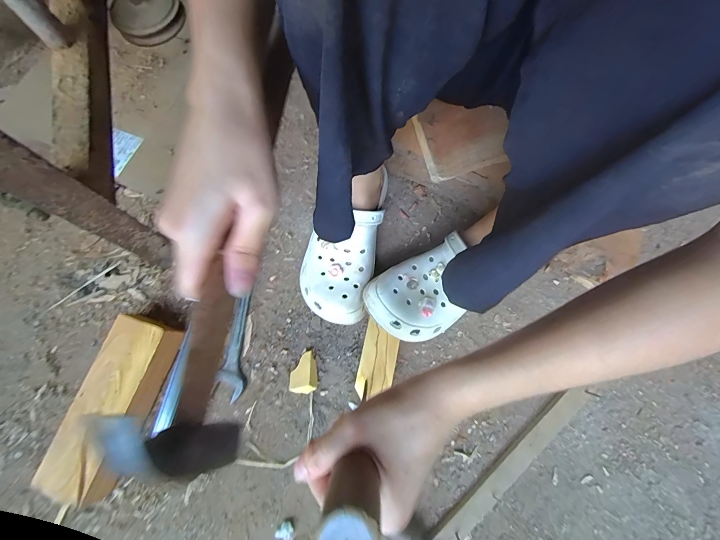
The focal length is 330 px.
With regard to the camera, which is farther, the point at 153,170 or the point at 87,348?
the point at 153,170

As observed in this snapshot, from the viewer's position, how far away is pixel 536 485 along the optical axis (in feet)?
1.341

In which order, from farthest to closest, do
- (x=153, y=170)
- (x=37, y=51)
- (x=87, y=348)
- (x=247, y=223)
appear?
(x=37, y=51)
(x=153, y=170)
(x=87, y=348)
(x=247, y=223)

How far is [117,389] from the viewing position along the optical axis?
0.395 m

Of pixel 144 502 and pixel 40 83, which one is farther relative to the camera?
pixel 40 83

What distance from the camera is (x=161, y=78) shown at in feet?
1.822

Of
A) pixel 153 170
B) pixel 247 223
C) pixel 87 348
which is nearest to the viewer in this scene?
pixel 247 223

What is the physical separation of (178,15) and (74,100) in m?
0.178

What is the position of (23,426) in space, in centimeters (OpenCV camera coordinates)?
(-43.8, 20.4, 42.5)

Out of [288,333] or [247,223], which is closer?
[247,223]

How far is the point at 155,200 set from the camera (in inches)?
19.91

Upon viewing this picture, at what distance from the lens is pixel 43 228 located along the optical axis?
1.593ft

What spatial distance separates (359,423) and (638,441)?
428mm

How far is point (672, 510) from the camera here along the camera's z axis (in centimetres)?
39.8

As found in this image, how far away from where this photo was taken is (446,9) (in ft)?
0.512

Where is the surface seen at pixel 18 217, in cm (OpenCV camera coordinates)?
(-50.5, -7.7, 48.4)

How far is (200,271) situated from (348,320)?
0.257 meters

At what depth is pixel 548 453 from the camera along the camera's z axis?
418 millimetres

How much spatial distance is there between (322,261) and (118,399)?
0.966 ft

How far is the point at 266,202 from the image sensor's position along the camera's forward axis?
0.648 feet

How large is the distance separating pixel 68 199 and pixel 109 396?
23.9 centimetres

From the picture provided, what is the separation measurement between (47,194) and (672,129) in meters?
0.403

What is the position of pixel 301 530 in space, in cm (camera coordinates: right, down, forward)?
(-7.1, 32.0, 40.1)
